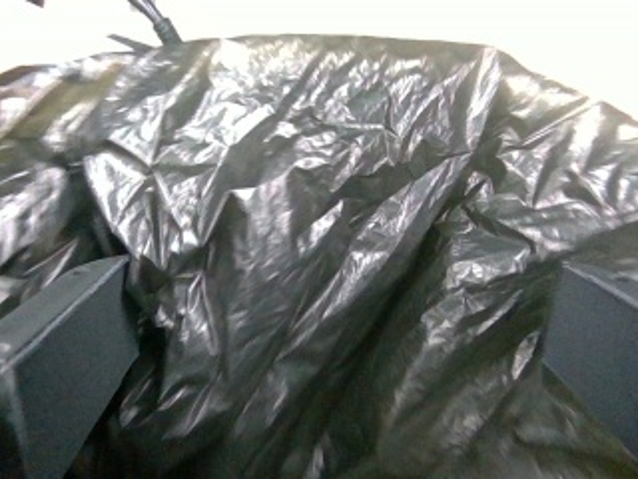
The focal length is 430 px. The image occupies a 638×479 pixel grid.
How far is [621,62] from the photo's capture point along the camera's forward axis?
0.374 meters

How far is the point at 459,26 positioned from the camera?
37.3 centimetres

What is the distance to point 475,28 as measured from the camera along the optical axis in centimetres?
37.4

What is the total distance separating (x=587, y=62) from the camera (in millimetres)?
371

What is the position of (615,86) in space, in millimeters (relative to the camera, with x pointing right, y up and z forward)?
(240, 124, 365)

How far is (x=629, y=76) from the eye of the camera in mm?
369

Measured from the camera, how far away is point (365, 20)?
1.194 ft

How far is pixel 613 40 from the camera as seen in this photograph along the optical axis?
38.2cm

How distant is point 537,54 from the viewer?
369 mm

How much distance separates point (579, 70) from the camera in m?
0.367
